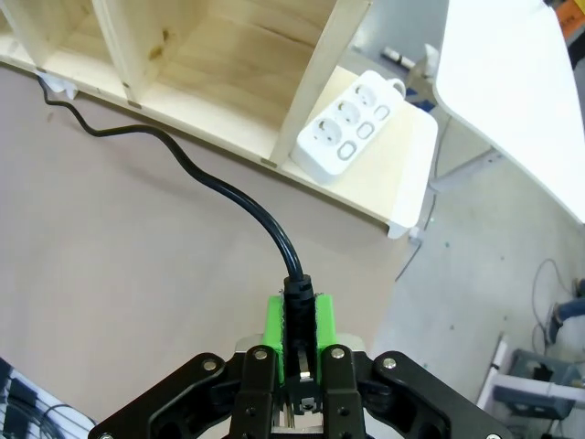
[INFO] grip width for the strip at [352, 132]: 7.1 centimeters.
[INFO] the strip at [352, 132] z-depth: 39.5 centimeters.
